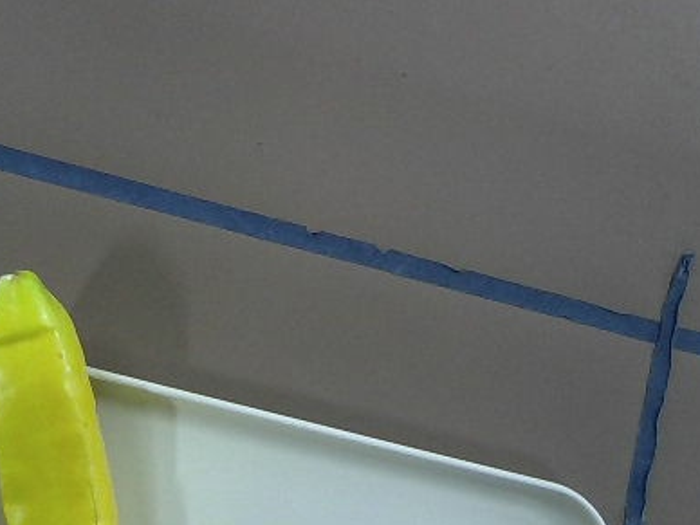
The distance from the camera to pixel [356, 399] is 13.8 in.
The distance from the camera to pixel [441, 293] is 14.1 in.
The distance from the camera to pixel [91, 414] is 11.8 in.
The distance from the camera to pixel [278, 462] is 13.4 in.
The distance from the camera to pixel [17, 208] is 13.1 in.
